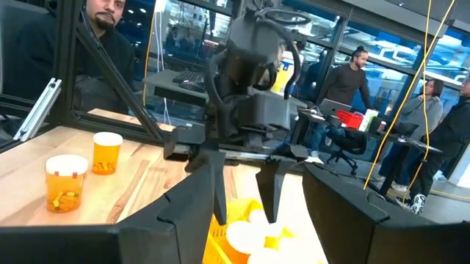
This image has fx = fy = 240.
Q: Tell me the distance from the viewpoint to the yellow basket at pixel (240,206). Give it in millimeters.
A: I'd estimate 353 mm.
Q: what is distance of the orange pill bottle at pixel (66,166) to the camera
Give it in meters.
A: 0.303 m, roughly.
